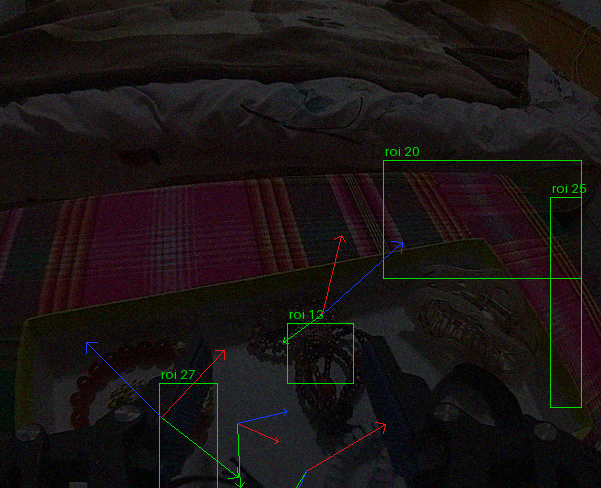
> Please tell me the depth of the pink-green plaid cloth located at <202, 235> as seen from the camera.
22.5 centimetres
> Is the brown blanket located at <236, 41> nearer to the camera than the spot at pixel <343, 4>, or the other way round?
the brown blanket located at <236, 41>
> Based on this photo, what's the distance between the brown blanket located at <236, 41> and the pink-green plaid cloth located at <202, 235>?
55.7 centimetres
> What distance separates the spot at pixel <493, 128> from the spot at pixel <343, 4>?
99.7 centimetres
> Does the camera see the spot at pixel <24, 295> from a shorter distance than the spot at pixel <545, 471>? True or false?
false
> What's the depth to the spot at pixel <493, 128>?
62.5 centimetres
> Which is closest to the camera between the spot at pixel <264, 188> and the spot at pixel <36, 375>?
the spot at pixel <36, 375>
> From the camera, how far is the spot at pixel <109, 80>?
44.1 centimetres
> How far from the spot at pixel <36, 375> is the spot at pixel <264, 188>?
19.9 centimetres
